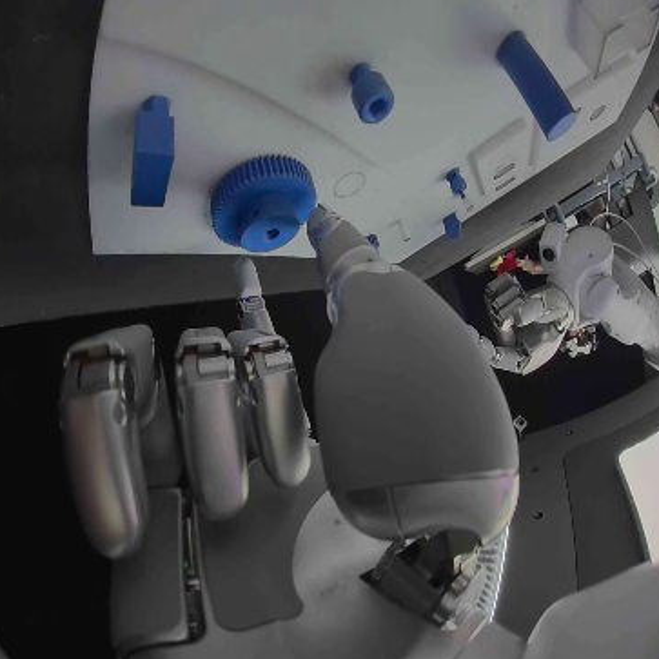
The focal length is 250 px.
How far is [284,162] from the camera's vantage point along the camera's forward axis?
104mm

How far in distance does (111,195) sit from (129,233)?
1.17 inches

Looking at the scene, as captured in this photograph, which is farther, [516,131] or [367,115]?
[516,131]

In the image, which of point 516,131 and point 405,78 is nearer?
point 405,78

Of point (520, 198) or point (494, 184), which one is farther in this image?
point (520, 198)

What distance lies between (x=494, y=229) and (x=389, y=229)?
0.387m

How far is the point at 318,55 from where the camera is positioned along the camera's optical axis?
55 mm

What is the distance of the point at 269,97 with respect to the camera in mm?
63

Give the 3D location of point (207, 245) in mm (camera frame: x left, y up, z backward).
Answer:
(82, 44, -147)

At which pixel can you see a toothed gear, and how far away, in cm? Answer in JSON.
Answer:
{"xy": [264, 206], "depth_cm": 10.9}

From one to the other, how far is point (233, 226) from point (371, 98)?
8.7cm

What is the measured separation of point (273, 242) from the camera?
13.3 cm

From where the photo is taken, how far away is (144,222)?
101 mm

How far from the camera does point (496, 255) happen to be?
150.8 cm

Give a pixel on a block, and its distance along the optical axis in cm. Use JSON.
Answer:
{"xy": [153, 153], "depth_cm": 5.0}

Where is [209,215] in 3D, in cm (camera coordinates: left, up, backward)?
(6.8, 5.1, -12.1)

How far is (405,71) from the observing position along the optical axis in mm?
68

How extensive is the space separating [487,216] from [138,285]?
485mm

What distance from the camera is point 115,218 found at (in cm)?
8.7
